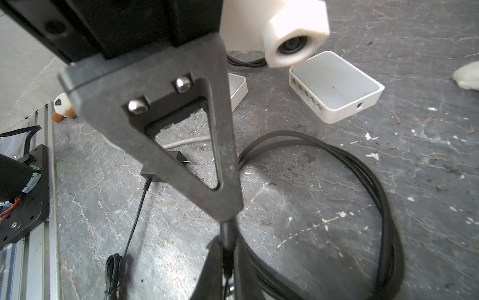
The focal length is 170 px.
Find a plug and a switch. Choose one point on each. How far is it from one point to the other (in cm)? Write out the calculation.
Plug: pixel (226, 235), depth ≈ 8.8 cm
Switch: pixel (337, 83), depth ≈ 21.7 cm
Offset across the image ≈ 18.8 cm
Depth offset = 21.7 - 8.8 = 12.9 cm
Straight-line distance = √(offset across the image² + depth offset²) = √(18.8² + 12.9²) = 22.8 cm
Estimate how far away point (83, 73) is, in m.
0.063
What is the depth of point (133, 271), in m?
0.184
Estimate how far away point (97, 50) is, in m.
0.064
